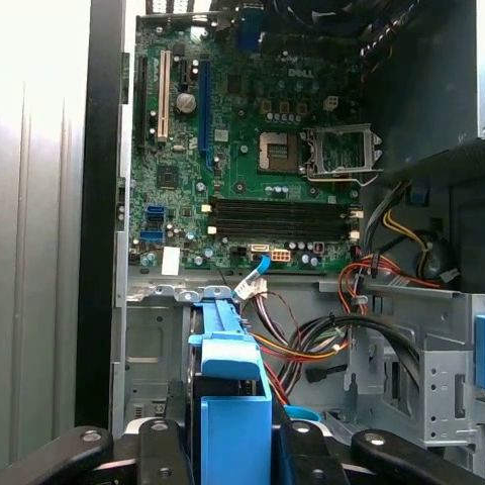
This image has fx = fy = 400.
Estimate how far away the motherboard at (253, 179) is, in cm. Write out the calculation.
True span ≈ 22.2 cm
Opposite edges: (250, 266), (258, 47)
Span in pixels = √((258 − 250)² + (266 − 47)²) = 219 px
Depth = focal length × true span / span in pixels = 400 × 22.2 / 219 = 40.5 cm
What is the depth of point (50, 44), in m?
0.40
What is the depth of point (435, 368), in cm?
25.4
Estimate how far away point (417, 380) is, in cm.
28.8
